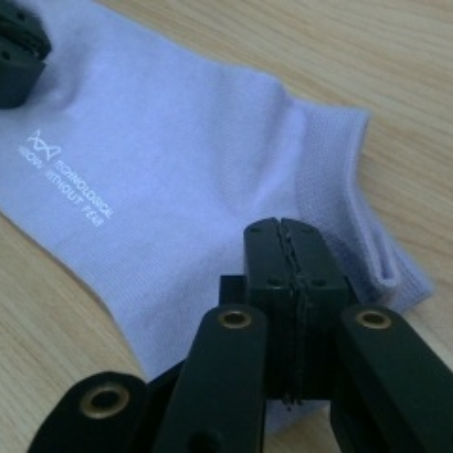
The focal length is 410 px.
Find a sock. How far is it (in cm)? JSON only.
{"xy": [167, 153], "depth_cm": 11.8}
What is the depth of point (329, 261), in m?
0.081
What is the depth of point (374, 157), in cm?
13.0
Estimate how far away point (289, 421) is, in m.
0.082
